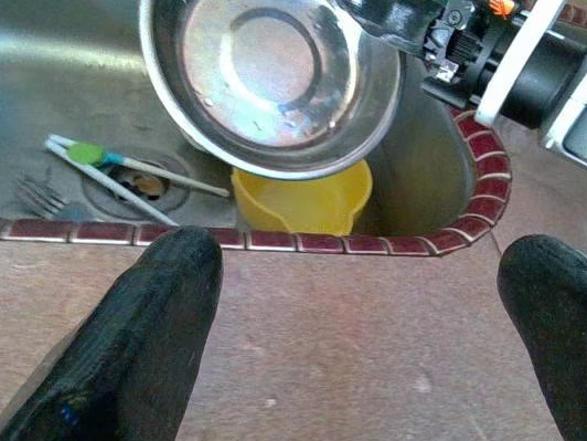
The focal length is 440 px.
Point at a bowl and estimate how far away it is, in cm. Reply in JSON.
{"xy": [274, 82], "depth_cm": 25.9}
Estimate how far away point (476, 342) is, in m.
0.17
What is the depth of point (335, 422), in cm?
14.0
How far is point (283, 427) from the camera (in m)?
0.14
